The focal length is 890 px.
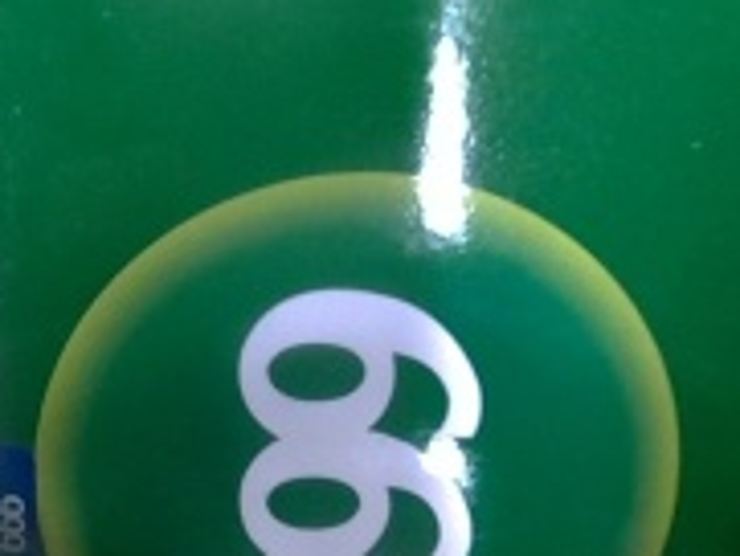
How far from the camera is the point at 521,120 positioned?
0.071 m

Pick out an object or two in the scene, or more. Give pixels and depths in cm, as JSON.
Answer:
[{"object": "green box", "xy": [365, 394], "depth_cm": 7.2}]

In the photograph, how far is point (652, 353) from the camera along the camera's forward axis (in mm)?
76

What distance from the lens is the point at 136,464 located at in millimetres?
72

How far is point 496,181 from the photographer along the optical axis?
0.234 feet

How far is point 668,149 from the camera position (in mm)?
73

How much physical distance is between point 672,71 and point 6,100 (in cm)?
5.1

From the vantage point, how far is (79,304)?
0.229ft

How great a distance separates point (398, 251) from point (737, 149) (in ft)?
0.090

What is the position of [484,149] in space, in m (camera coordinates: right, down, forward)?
(0.008, -0.010, 0.071)

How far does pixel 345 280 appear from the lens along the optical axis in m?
0.071

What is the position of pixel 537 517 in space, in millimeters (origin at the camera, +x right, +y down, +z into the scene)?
(14, 20, 76)

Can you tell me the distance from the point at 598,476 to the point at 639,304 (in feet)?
0.048

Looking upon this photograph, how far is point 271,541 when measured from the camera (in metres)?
0.073
